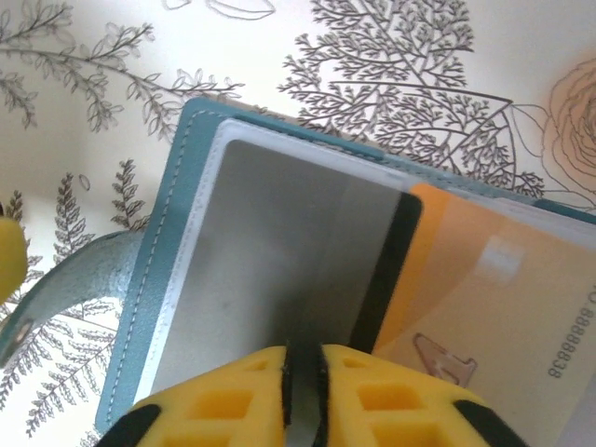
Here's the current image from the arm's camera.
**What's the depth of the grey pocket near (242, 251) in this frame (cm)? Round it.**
about 10 centimetres

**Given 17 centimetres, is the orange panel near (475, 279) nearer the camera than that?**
yes

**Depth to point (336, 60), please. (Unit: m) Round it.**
about 0.10 metres

